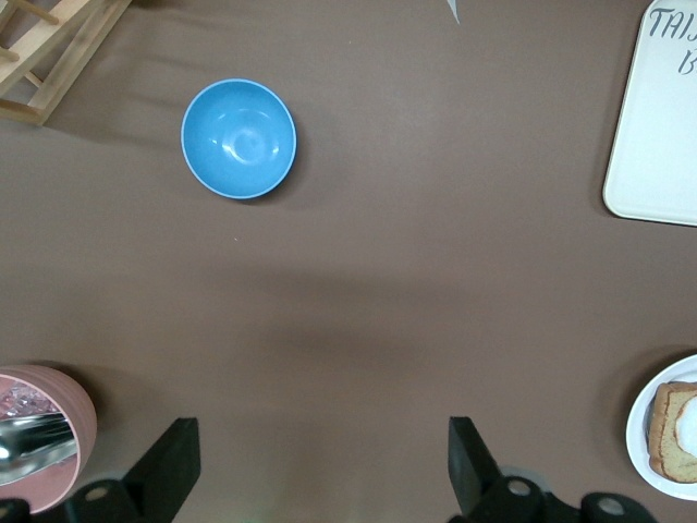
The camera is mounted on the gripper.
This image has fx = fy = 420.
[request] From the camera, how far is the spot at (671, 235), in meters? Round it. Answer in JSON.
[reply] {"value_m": 0.55}
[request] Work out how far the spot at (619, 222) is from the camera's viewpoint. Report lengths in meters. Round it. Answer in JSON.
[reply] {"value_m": 0.55}
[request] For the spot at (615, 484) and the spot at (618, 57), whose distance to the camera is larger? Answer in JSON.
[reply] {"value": "spot at (615, 484)"}
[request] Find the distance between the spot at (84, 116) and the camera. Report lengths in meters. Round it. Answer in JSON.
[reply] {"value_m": 0.54}
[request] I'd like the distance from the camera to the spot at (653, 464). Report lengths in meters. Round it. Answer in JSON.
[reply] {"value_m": 0.58}
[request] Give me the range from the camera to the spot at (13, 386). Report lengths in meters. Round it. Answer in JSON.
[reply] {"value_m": 0.59}
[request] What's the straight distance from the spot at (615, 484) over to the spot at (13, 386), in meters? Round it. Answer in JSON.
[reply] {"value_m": 0.88}
